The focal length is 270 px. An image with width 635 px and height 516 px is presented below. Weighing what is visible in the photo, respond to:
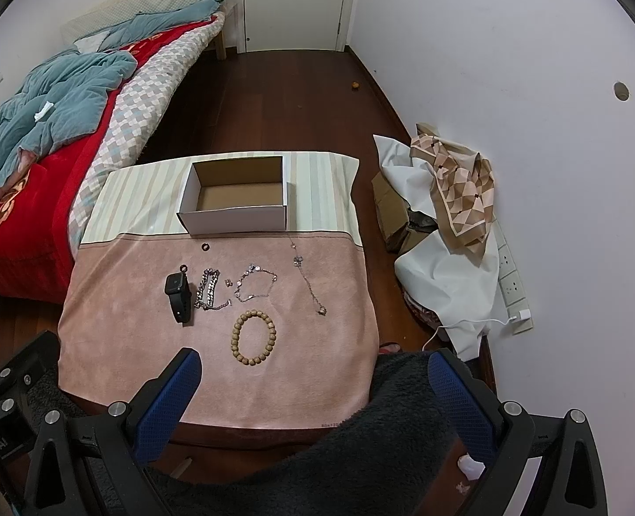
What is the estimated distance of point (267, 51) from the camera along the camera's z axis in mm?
1821

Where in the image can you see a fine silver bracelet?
(256, 286)

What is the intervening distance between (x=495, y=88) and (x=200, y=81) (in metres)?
1.838

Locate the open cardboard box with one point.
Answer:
(236,205)

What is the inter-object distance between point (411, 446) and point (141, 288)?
18.82 inches

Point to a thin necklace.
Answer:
(310, 284)

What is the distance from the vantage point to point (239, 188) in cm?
51.0

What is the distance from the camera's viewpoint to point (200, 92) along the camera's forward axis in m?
1.435

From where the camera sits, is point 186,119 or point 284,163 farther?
point 186,119

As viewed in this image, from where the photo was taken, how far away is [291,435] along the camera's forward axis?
0.326 metres

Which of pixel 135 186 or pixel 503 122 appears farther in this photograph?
pixel 503 122

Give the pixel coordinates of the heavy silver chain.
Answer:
[209, 295]

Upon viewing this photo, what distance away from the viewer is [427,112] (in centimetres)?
102.7

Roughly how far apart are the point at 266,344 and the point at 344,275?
0.554ft

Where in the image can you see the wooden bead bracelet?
(253, 338)

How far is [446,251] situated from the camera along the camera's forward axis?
0.780 meters

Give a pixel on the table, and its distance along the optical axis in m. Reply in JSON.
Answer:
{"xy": [212, 387], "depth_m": 0.345}

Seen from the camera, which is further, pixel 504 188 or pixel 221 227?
pixel 504 188

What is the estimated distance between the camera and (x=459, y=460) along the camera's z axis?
2.210 ft

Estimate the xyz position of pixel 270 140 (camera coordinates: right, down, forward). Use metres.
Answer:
(-0.227, -0.579, 1.226)

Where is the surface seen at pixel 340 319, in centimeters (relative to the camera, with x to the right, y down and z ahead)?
(3.6, 9.5, 41.3)

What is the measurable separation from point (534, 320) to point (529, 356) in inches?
4.48

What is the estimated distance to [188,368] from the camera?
9.0 cm
